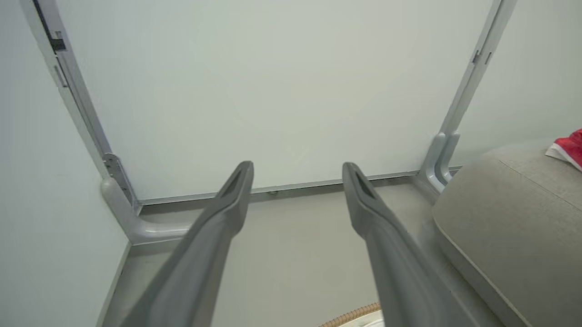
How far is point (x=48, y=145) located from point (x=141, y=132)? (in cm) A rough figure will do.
21 cm.
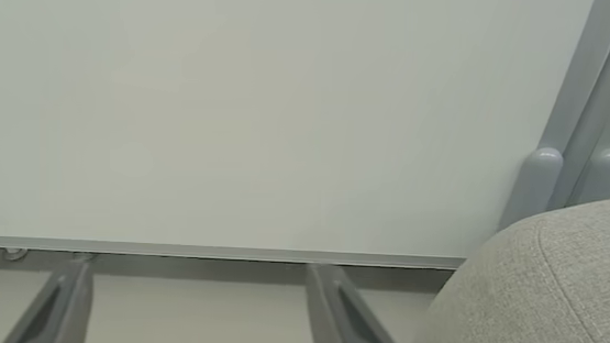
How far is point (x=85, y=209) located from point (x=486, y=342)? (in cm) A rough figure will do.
49 cm.
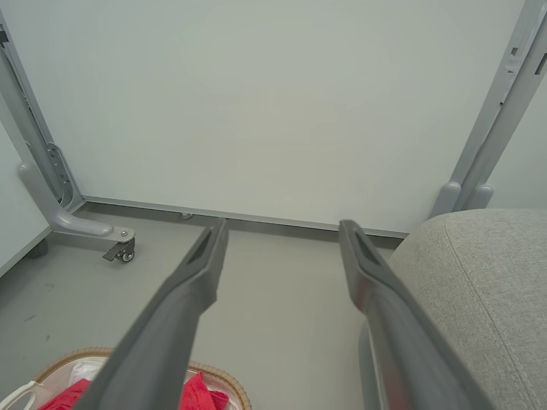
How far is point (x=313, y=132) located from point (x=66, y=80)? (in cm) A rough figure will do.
55 cm.
